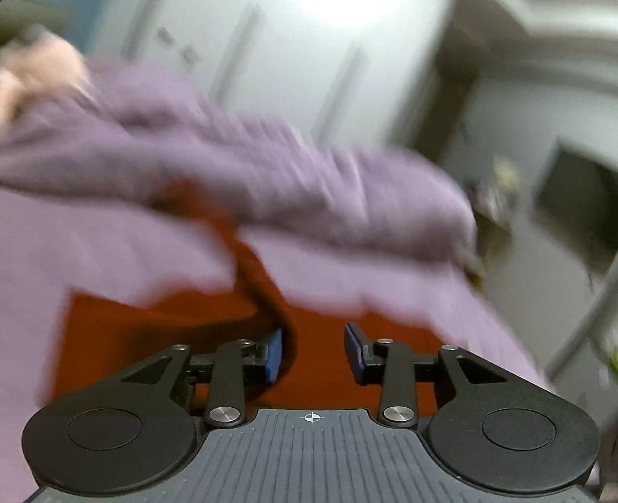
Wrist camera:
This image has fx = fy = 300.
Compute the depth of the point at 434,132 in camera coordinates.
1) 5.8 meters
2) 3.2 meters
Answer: 2
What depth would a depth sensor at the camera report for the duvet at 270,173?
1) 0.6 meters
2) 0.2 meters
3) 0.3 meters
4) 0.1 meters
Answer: 1
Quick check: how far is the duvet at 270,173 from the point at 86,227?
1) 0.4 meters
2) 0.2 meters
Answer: 1
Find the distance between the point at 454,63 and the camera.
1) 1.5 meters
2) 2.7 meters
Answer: 2
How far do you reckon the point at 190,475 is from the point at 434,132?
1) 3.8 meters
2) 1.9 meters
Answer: 1
